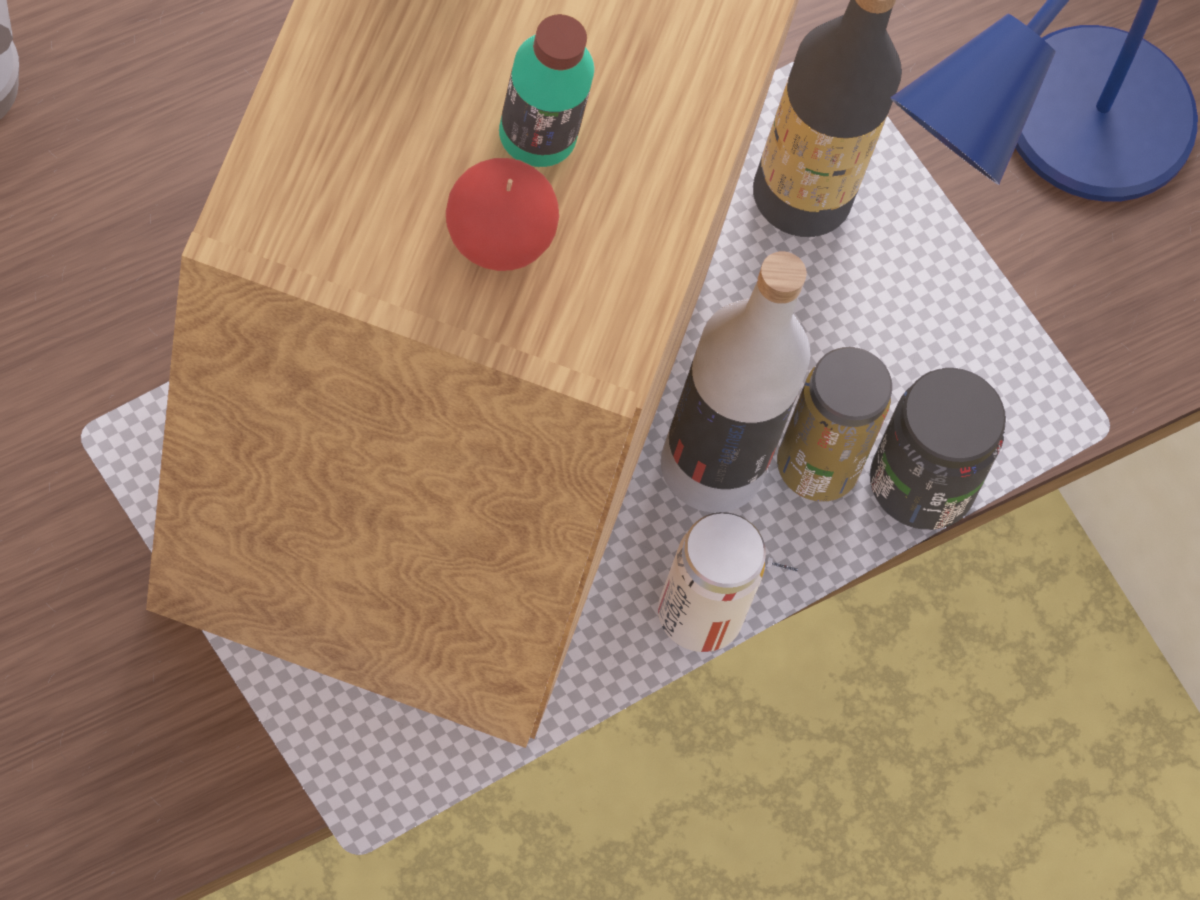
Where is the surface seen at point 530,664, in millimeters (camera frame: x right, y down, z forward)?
(-46, 142, 2913)

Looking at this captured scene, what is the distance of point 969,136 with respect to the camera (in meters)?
2.81

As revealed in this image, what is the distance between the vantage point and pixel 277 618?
2.98 meters

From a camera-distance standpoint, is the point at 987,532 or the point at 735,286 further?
the point at 987,532

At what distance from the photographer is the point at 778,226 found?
10.619ft

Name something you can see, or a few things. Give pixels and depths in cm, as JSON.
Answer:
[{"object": "jar", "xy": [712, 582], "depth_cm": 298.3}]

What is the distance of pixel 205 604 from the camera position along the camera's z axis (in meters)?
3.00

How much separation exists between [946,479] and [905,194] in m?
0.29

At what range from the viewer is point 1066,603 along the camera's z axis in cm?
419.0

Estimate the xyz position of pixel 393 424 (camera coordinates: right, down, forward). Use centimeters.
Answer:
(-12.6, -1.6, 267.1)

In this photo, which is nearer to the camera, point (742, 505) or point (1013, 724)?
point (742, 505)

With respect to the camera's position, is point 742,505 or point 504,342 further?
point 742,505

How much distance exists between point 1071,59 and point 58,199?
0.77 meters

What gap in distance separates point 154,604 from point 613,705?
0.33 m

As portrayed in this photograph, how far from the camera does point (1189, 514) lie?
4.00 metres

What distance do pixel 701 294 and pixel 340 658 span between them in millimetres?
412

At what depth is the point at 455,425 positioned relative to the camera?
264.5cm

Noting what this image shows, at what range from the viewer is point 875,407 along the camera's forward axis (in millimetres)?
3031
